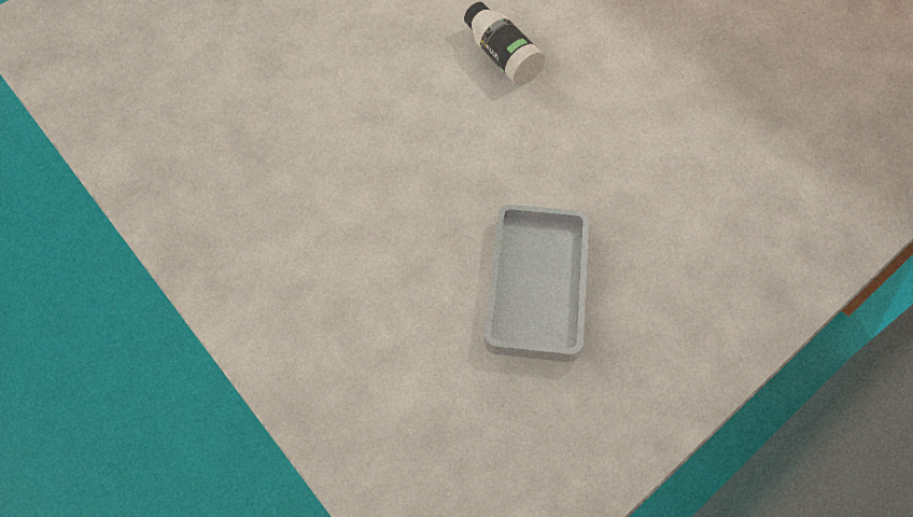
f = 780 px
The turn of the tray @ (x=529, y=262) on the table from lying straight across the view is 83 degrees.
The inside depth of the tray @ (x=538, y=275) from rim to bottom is 14 mm.
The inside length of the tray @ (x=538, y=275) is 140 mm.
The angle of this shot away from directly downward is 29 degrees.
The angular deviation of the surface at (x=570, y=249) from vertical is 90 degrees.
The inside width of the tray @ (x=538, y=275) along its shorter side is 77 mm.
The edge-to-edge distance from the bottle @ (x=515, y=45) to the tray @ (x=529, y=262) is 161 mm.
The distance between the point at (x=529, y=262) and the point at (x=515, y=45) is 248 mm.
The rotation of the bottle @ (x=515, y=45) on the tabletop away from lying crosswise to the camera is 55 degrees.
